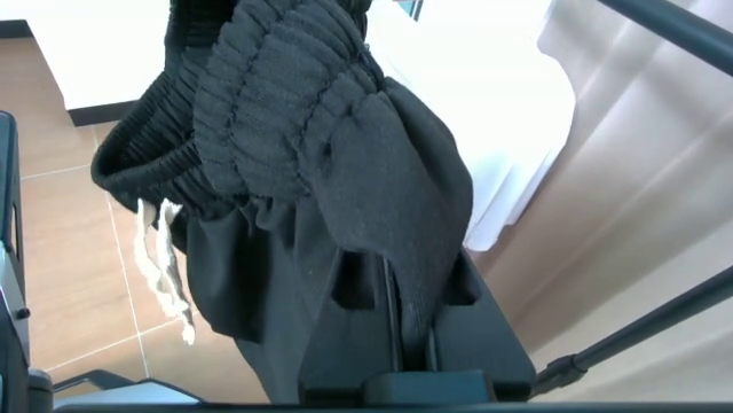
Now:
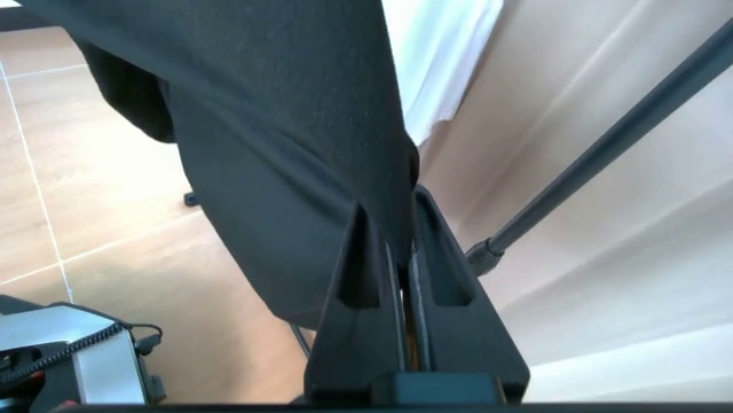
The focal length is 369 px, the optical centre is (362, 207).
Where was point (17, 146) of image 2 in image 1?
[107, 223]
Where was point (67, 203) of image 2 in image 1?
[145, 277]
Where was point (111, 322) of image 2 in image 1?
[193, 401]
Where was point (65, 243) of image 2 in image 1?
[143, 316]
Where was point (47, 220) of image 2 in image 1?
[129, 293]
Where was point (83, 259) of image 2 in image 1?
[157, 332]
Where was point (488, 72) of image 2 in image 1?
[547, 187]
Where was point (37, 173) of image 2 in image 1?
[122, 249]
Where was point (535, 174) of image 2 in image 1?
[594, 278]
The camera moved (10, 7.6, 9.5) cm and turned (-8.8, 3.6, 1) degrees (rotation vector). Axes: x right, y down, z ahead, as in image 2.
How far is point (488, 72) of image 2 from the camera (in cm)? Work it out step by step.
Match in image 1: (547, 187)
Lens distortion: small
With the camera's turn undone = (547, 187) rotated by (8.8, -3.6, -1) degrees = (521, 128)
Shift in y = 128 - 72 = 56 px
Pixels from centre = 128 - 207 = -79 px
Depth = (focal length * move down - pixels from centre * move ahead) / shift = (369 * 7.6 - (-79) * 9.5) / 56 = (2804.4 - (-750.5)) / 56 = 3554.9 / 56 = 63.5 cm
